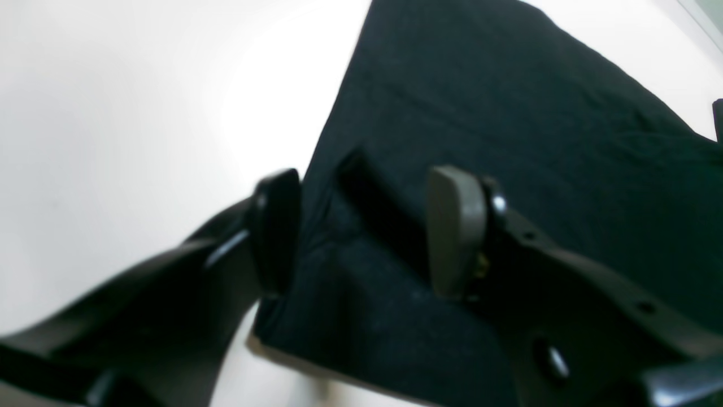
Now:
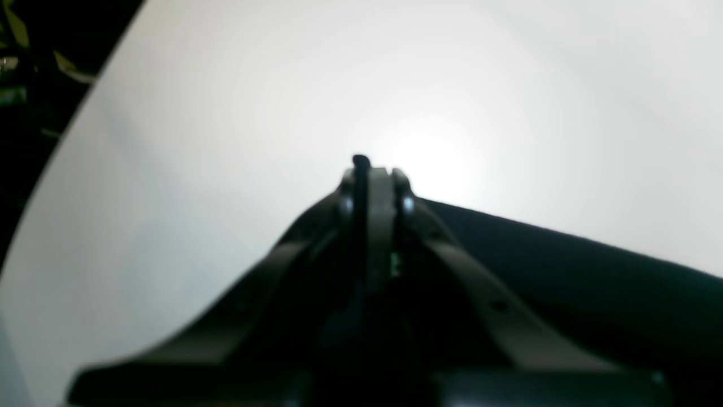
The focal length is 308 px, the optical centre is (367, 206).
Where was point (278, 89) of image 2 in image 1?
out of view
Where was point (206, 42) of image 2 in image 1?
out of view
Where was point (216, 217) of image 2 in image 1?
[104, 87]
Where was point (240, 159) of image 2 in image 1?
[143, 31]
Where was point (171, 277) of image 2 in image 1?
[32, 147]
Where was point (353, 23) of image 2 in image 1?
out of view
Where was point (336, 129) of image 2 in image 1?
[262, 25]
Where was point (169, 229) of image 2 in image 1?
[33, 92]
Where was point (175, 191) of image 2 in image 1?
[46, 50]
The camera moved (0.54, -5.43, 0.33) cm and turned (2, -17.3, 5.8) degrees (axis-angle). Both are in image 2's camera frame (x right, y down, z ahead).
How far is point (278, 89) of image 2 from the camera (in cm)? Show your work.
Match in image 1: out of view, so can't triangulate
Depth ≈ 23.4 cm
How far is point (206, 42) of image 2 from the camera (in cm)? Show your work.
Match in image 1: out of view, so can't triangulate
Depth ≈ 25.3 cm
